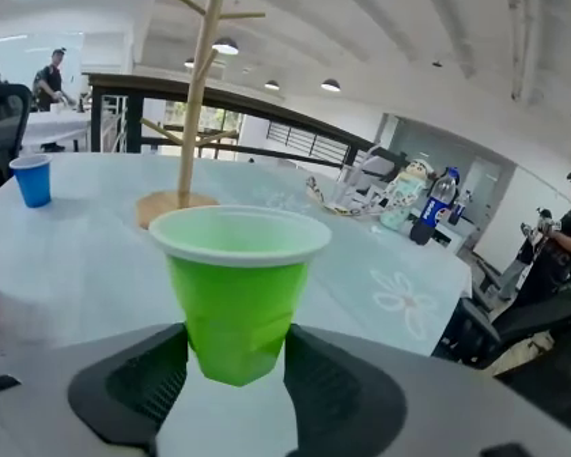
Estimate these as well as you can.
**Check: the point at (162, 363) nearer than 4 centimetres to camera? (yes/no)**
No

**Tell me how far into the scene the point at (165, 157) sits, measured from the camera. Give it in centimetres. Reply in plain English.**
The distance between the lens and the point at (165, 157) is 59.2 centimetres.

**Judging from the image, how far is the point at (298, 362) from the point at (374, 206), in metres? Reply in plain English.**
Taking depth into account, the point at (298, 362) and the point at (374, 206) are 0.640 metres apart.

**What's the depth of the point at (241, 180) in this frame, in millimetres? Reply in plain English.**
The z-distance from the camera to the point at (241, 180) is 592 millimetres.

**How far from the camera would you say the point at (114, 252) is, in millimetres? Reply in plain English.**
The point at (114, 252) appears at a camera distance of 202 millimetres.

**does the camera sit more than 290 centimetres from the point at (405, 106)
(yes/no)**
Yes

